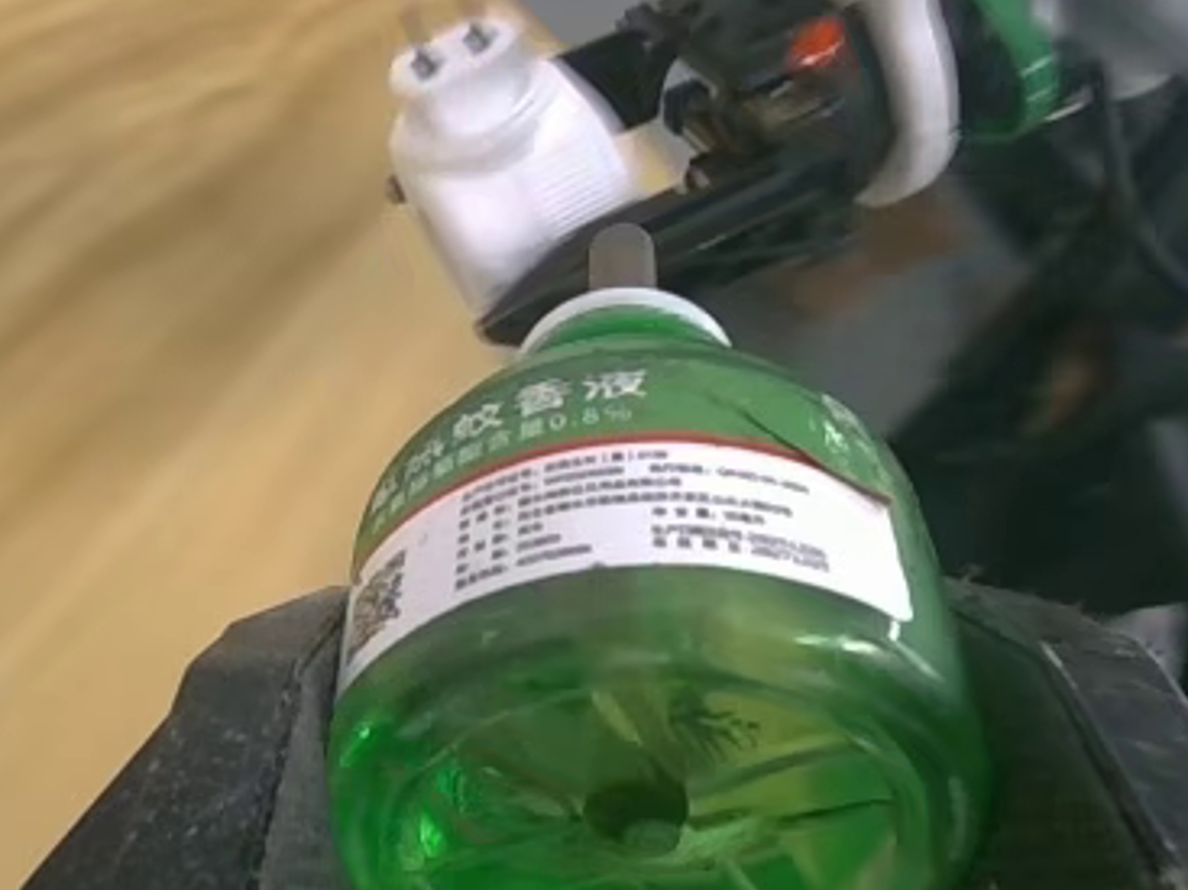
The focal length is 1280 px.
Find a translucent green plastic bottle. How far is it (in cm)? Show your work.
Location: (658, 752)
Edge pixels: (347, 644), (956, 644)
Span in pixels = 956 - 347 = 609 px
Real span ≈ 3.7 cm
Distance = focal length × real span / span in pixels = 1280 × 3.7 / 609 = 7.8 cm
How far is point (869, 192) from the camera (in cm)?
28.8
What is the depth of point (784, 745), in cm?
7.5
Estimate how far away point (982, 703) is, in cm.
8.1
